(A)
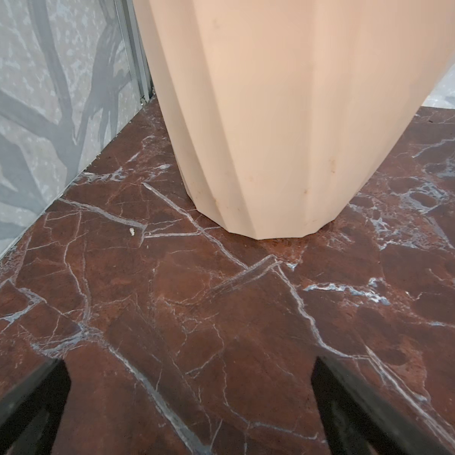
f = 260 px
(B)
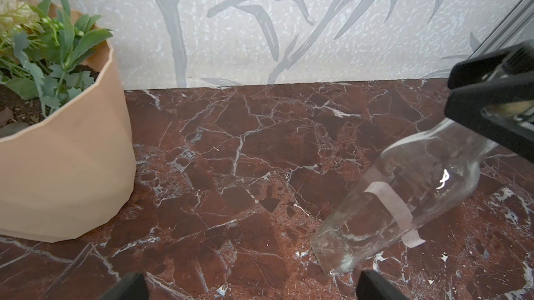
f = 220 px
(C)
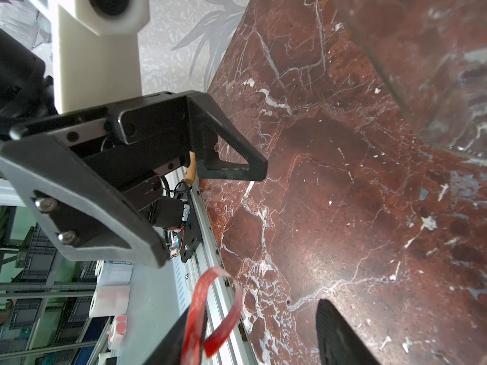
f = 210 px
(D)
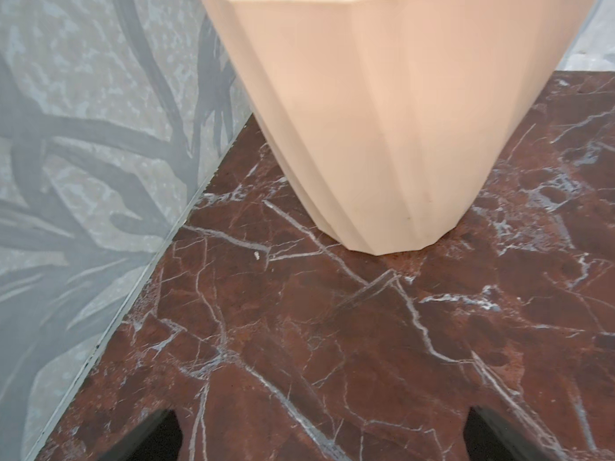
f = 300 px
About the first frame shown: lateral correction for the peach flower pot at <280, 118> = right
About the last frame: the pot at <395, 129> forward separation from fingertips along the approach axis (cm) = 8
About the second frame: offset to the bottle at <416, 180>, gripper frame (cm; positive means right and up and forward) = (11, 1, 7)
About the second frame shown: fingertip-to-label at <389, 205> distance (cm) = 13
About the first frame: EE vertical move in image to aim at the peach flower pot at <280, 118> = up
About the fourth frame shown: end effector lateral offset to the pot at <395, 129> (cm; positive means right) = 3
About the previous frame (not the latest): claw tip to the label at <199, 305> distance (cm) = 3
